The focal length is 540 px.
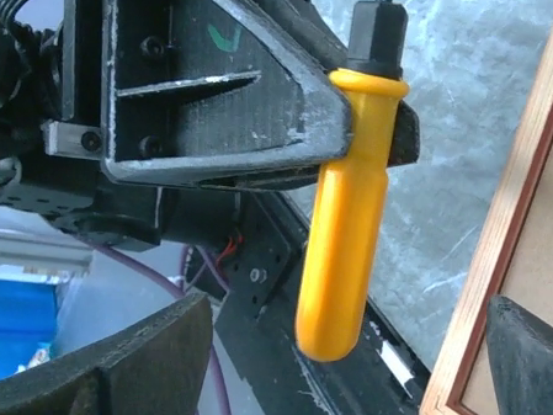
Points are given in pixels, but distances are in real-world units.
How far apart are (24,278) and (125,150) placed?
76.4 cm

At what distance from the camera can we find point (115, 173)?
165 millimetres

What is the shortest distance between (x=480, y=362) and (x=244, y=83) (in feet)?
0.60

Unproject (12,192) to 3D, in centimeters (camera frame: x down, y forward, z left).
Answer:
(-0.7, 29.2, 12.9)

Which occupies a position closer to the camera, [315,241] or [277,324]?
[315,241]

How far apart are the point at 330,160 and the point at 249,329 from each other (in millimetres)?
319

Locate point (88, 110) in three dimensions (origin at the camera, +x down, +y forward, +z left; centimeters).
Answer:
(-3.0, 18.0, 5.7)

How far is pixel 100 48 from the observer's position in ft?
0.60

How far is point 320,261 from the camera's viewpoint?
0.416ft

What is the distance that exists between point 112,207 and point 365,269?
270 mm

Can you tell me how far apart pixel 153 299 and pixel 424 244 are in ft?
1.16

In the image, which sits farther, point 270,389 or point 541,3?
point 270,389

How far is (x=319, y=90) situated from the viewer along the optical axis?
0.404 feet

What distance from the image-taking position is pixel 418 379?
0.940 ft

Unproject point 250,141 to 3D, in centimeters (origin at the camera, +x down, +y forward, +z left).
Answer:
(-1.7, 14.2, 0.6)

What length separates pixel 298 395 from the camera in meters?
0.36

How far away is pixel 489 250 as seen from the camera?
245mm

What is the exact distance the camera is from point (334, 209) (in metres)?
0.12

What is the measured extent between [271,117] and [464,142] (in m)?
0.19

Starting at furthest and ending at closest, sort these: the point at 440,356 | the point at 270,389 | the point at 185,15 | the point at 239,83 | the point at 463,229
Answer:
the point at 270,389 → the point at 463,229 → the point at 440,356 → the point at 185,15 → the point at 239,83

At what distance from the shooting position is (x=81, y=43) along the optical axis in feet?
0.59

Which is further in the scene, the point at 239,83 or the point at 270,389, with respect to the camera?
the point at 270,389

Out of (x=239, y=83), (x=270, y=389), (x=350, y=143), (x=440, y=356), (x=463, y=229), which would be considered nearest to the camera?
(x=350, y=143)
